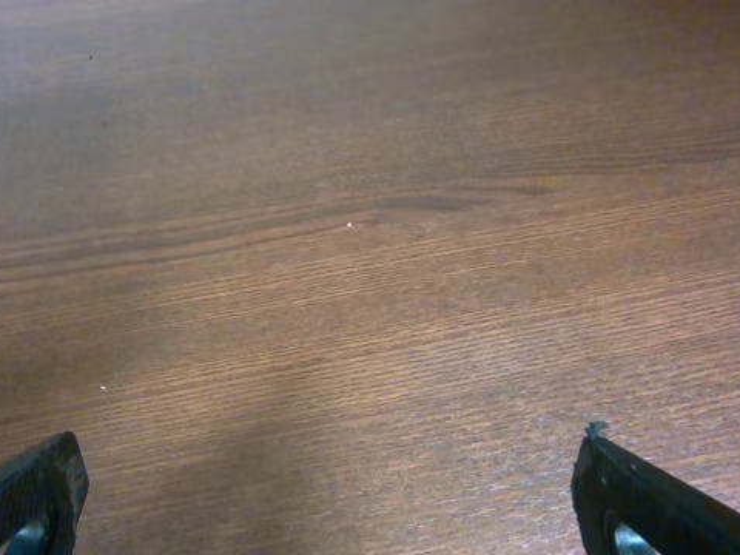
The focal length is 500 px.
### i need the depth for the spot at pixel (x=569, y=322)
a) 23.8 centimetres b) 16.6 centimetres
a

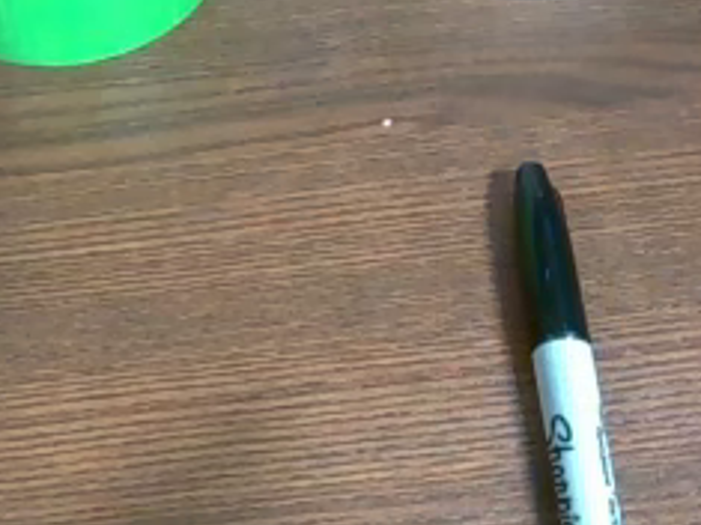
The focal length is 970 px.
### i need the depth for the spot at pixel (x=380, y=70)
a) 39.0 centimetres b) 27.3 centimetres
b

